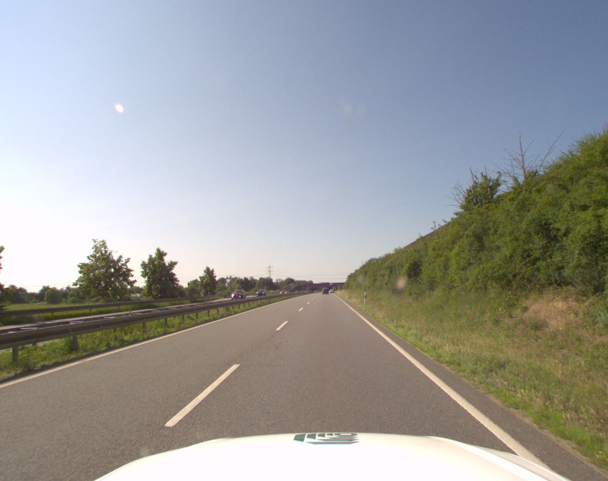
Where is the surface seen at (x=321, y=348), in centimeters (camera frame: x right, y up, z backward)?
(44, -268, -950)

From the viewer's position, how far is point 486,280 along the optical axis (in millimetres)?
13910

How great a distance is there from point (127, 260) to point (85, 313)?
13.1 meters

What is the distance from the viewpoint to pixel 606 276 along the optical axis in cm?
894

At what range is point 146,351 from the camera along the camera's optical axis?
385 inches

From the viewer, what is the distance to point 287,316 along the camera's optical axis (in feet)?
66.9

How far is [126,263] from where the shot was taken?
134ft

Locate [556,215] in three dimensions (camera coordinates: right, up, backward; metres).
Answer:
(7.59, 0.69, -11.52)

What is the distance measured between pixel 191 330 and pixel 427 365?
10.2 metres

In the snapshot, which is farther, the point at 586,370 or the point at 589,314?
the point at 589,314

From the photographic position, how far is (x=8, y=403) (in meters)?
5.36

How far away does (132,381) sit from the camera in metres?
6.48

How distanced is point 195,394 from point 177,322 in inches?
523

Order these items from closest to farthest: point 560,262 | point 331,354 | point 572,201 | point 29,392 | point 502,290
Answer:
1. point 29,392
2. point 331,354
3. point 560,262
4. point 572,201
5. point 502,290

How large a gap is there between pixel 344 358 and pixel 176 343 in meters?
5.56

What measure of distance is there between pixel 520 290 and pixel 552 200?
10.1 feet

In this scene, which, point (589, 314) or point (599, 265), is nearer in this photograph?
point (589, 314)

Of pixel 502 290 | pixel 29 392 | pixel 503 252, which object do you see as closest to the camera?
pixel 29 392

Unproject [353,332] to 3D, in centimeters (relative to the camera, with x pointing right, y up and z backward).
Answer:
(165, -307, -1268)

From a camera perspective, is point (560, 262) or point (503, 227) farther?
point (503, 227)

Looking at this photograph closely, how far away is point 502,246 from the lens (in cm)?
1597

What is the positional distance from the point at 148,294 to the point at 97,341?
147ft

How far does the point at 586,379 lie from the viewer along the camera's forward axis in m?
5.23
